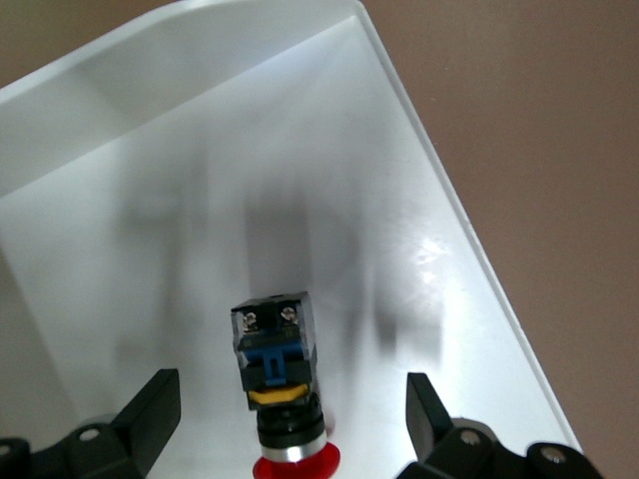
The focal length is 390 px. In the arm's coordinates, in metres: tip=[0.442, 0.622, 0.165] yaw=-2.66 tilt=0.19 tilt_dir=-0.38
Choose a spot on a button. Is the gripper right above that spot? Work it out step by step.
Button: pixel (290, 394)
Where the gripper would land: (296, 381)
Error right in the image: about 0.000 m
Error up in the image: about -0.001 m
Image right, in the arm's axes = (cos(yaw), sin(yaw)) = (cos(-2.66), sin(-2.66)) = (-0.886, -0.463)
Image up, in the arm's axes = (-sin(yaw), cos(yaw)) = (0.463, -0.886)
Move = error right * image right + error up * image up = 0.000 * (-0.886, -0.463) + (-0.001) * (0.463, -0.886) = (0.000, 0.001) m
New position = tip + move = (0.442, 0.622) + (0.000, 0.001) = (0.442, 0.623) m
Length of the move = sqrt(0.000^2 + 0.001^2) = 0.001 m
Lined up (within 0.02 m)? 0.001 < 0.02, so yes
